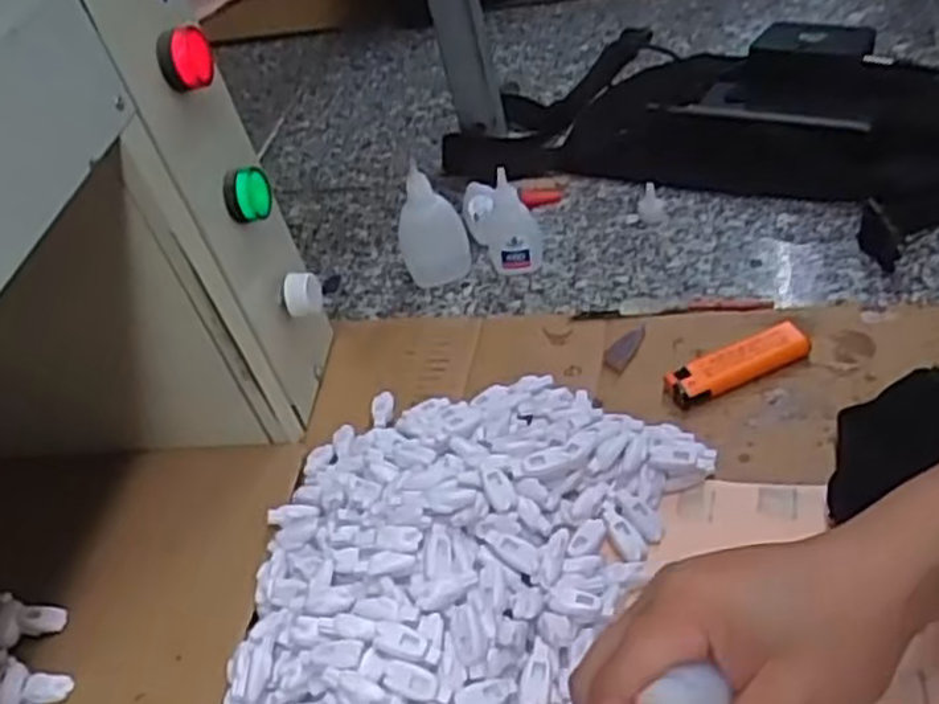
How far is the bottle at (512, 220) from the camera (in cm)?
62.3
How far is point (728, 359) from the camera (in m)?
0.501
